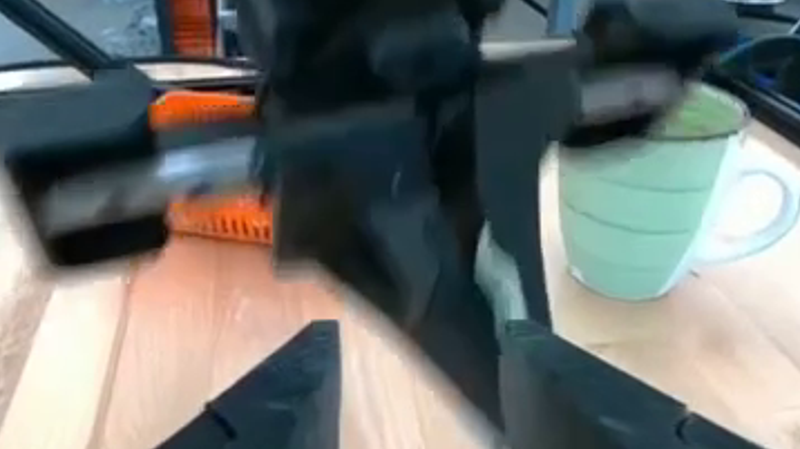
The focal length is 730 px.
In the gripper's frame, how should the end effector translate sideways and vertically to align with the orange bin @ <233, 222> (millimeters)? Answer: Left by 80 mm / down by 96 mm.
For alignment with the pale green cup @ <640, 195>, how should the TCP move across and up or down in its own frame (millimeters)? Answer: Right by 130 mm / down by 53 mm.
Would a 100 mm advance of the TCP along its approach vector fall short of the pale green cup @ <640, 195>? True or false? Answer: True.
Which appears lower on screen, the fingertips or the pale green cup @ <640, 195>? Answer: The fingertips.
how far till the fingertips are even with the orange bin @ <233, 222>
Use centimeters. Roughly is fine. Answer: 31 cm.
